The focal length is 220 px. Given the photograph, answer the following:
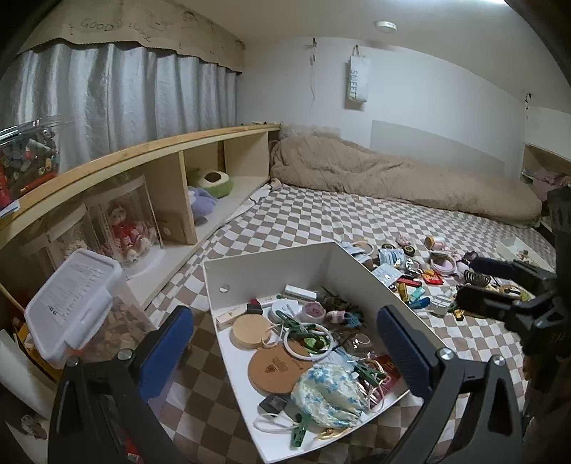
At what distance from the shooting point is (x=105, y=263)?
0.179 m

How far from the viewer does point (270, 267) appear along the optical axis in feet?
1.341

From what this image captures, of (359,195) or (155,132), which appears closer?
(155,132)

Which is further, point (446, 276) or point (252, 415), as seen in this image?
point (446, 276)

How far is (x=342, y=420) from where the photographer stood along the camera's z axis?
21.7 centimetres

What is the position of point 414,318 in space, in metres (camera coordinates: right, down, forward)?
(0.191, 0.107, 0.265)

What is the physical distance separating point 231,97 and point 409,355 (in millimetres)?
1492

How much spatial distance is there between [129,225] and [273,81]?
1.246 metres

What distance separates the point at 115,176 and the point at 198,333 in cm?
35.9

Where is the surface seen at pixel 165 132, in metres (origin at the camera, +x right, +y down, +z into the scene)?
(-0.485, -0.462, 0.718)

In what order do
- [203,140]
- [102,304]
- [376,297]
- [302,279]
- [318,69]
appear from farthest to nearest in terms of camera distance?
1. [318,69]
2. [203,140]
3. [302,279]
4. [376,297]
5. [102,304]

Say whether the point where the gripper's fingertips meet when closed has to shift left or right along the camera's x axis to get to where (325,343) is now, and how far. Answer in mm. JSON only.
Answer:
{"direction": "right", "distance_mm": 72}

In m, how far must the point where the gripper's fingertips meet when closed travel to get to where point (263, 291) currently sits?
0.306

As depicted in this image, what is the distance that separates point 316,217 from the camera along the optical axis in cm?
80.8

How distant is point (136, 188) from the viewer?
0.403 meters

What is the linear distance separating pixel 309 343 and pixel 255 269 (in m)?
0.164

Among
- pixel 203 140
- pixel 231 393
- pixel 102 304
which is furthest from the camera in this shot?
pixel 203 140

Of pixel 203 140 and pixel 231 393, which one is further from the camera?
pixel 203 140

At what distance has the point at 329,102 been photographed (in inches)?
44.62

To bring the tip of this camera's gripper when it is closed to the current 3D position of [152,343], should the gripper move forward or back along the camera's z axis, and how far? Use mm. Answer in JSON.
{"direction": "back", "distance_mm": 58}

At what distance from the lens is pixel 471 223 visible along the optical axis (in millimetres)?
843

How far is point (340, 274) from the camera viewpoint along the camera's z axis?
16.90 inches

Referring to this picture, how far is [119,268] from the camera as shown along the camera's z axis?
0.177 metres

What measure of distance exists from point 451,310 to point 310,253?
38.9cm

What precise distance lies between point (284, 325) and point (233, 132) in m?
0.607

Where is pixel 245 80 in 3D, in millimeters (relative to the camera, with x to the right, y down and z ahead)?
(-252, -1088, 1142)

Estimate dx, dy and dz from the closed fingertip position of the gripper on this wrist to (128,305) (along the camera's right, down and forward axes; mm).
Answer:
(-172, 32, 62)
